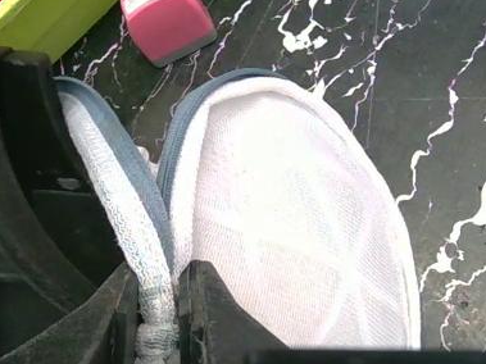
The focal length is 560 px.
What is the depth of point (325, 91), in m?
0.302
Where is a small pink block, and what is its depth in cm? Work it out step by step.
Location: (167, 18)
Opposite edges: (131, 35), (200, 1)
Size in the image = √((200 - 131)² + (35 - 1)²) = 77 px
True size ≈ 4.2 cm
Distance = focal length × true size / size in the image = 560 × 4.2 / 77 = 30.5 cm
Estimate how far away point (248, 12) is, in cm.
33.1
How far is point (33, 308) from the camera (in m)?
0.146
